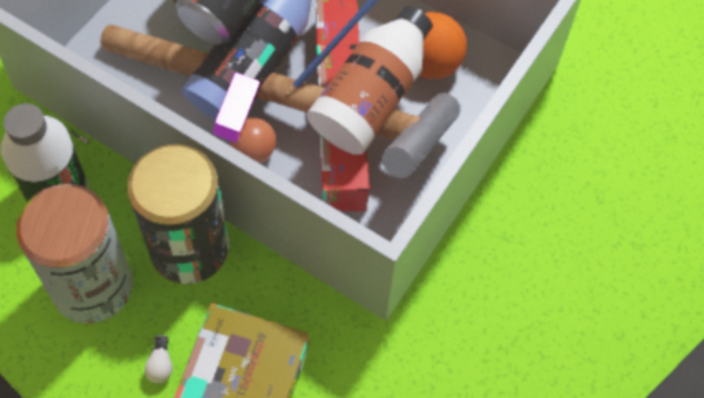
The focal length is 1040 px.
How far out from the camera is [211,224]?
30.81 inches

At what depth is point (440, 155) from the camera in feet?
2.99

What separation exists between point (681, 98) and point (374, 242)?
0.37 m

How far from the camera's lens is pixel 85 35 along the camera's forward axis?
37.79 inches

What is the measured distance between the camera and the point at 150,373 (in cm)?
80.1

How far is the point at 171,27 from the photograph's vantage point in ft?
3.17

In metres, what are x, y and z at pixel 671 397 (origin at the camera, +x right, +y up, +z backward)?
(0.243, -0.150, -0.811)

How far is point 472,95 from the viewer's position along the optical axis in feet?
3.09

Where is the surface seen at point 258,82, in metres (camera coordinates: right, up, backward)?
(-0.076, 0.095, -0.842)

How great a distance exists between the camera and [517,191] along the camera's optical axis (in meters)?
0.90

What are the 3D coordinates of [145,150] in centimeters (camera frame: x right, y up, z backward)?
(-17.2, 4.1, -86.0)

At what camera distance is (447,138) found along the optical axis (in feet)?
3.02

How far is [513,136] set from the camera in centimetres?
92.6
